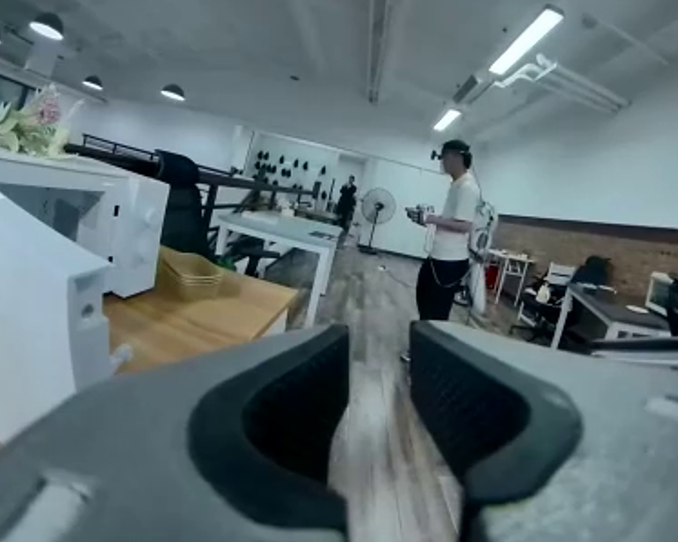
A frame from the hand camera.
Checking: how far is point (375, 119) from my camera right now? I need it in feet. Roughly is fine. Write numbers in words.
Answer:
Fifteen feet.
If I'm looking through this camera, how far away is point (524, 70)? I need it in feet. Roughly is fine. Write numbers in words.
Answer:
Six feet.
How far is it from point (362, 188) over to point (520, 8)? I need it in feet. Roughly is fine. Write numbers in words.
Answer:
Thirteen feet.
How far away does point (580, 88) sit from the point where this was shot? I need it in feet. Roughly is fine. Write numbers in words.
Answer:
Six feet.
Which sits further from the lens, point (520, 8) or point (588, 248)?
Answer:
Point (588, 248).
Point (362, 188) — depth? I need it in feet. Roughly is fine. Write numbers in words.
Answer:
Sixteen feet.
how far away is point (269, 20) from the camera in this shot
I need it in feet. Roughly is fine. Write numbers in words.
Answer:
Nine feet.
